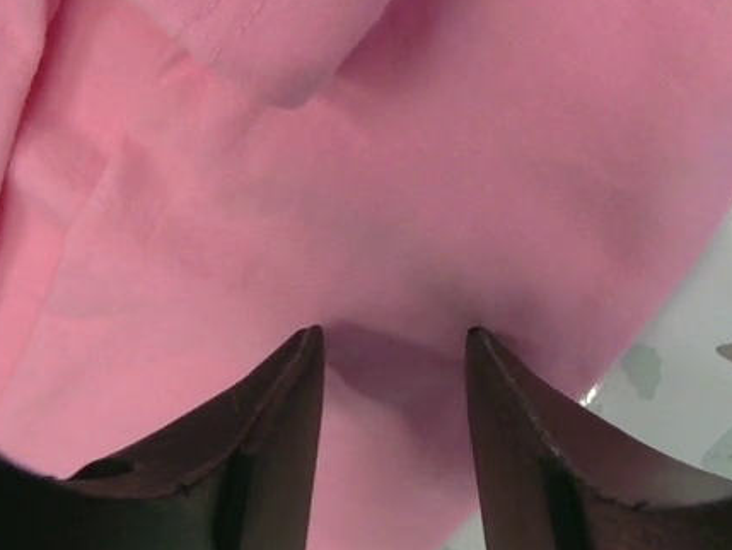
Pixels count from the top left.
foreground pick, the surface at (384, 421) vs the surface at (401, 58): surface at (401, 58)
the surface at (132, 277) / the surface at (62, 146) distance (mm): 33
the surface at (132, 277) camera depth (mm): 162
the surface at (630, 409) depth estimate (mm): 150
